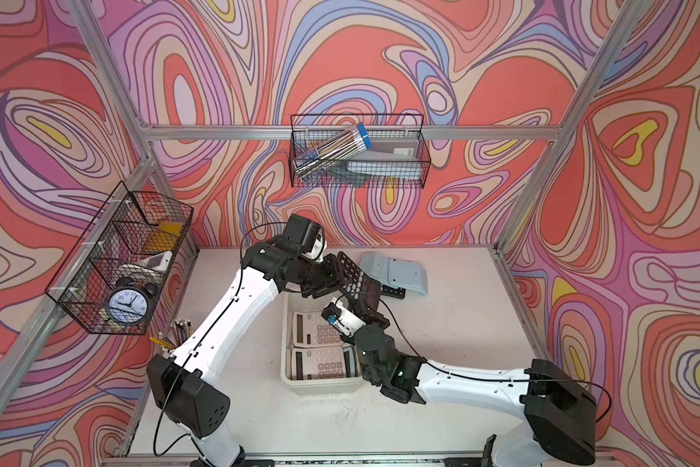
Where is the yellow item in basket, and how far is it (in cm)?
(164, 239), 79.6 cm
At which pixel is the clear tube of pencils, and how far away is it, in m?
(346, 145), 0.799 m
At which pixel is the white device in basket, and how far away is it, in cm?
(160, 262), 74.1 cm
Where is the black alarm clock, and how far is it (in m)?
(129, 303), 0.687 m
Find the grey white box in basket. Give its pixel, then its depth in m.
(386, 156), 0.899 m
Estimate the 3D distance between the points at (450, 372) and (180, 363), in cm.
42.2
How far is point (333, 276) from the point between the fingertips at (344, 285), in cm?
10.8
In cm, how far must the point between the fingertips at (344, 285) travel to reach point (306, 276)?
15.9
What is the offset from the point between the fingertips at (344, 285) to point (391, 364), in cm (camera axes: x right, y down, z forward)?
8.4, 14.6, -15.2
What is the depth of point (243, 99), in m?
0.866
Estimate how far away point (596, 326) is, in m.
0.810
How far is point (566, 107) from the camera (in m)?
0.875
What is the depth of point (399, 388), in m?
0.590
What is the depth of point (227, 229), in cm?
119.5
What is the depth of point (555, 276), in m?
0.964
